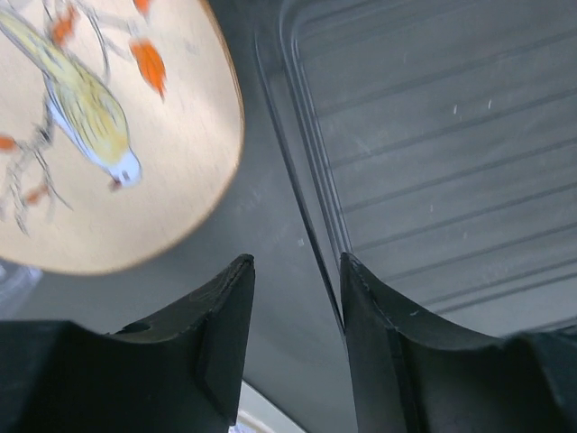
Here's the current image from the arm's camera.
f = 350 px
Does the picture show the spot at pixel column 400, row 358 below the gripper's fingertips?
Yes.
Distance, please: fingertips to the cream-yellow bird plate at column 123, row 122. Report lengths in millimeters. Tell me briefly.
I'd put it at 130 millimetres.
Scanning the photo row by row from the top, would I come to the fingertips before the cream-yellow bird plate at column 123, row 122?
No.
